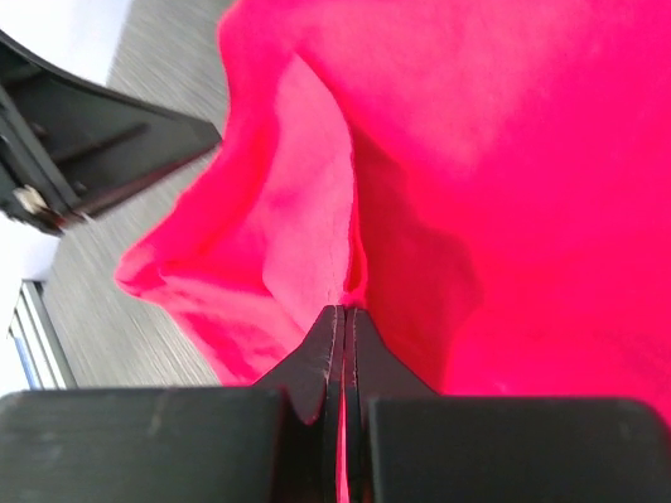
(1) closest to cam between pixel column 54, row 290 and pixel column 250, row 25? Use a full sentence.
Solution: Weighing pixel column 54, row 290 against pixel column 250, row 25 for camera distance, the nearer is pixel column 250, row 25.
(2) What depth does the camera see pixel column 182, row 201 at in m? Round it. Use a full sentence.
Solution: In camera coordinates, pixel column 182, row 201 has a depth of 0.29m.
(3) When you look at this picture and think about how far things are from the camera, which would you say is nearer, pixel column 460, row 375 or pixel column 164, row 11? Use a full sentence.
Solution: Between pixel column 460, row 375 and pixel column 164, row 11, the one that comes first in depth is pixel column 460, row 375.
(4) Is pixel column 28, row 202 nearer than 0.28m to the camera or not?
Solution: Yes
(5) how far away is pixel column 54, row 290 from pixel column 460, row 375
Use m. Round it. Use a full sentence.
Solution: The straight-line distance between pixel column 460, row 375 and pixel column 54, row 290 is 0.49m.
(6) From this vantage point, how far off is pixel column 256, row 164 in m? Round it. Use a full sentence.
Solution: Pixel column 256, row 164 is at a depth of 0.28m.
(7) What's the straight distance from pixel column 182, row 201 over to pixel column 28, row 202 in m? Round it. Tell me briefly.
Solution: Straight-line distance, pixel column 182, row 201 to pixel column 28, row 202: 0.09m.
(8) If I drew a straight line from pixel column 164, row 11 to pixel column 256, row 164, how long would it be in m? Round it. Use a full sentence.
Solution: The distance from pixel column 164, row 11 to pixel column 256, row 164 is 0.21m.
